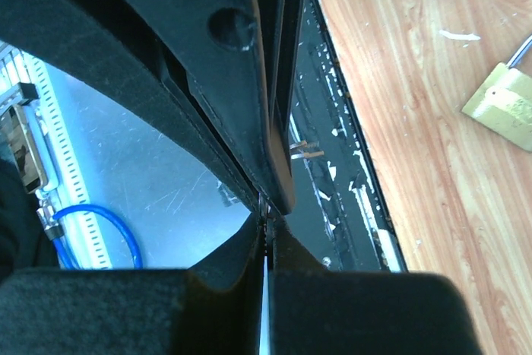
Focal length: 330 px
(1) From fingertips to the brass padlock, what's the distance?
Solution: Roughly 246 mm.
